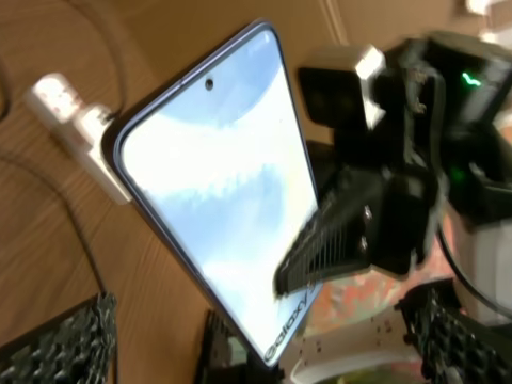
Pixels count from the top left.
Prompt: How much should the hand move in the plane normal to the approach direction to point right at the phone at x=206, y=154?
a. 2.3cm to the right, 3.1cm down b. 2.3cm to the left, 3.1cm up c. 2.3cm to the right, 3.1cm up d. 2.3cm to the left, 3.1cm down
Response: b

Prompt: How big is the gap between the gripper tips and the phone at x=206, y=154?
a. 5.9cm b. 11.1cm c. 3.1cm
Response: a

